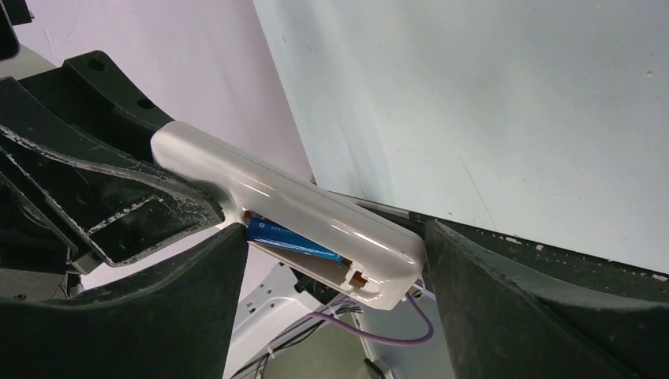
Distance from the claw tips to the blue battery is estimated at 1.2 inches.
